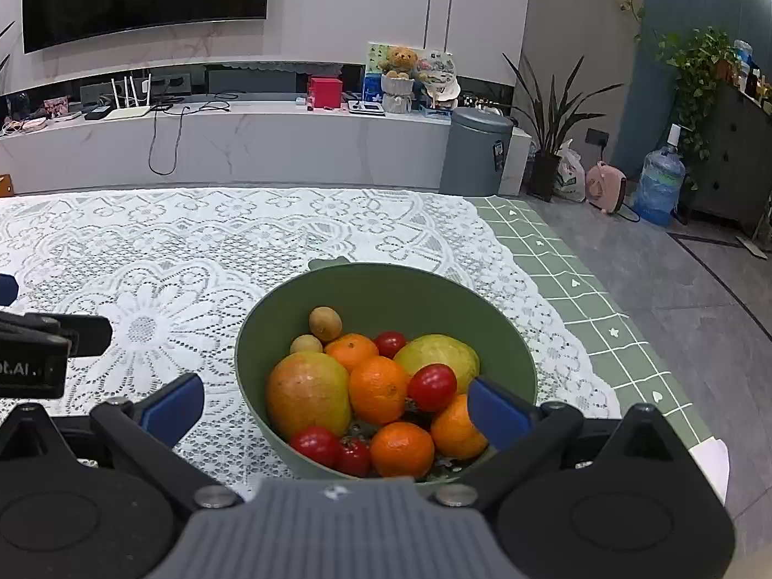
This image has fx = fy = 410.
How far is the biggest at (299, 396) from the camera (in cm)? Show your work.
True size ≈ 5.5 cm
Edge pixels: (265, 399), (347, 392)
Apparent size = sqrt((347 - 265)^2 + (399 - 392)^2) = 82 px
Distance from the camera = focal length * true size / apparent size = 410 * 5.5 / 82 = 27.5 cm
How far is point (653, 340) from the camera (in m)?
1.020
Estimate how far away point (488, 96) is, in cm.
177.2
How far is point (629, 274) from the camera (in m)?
1.336
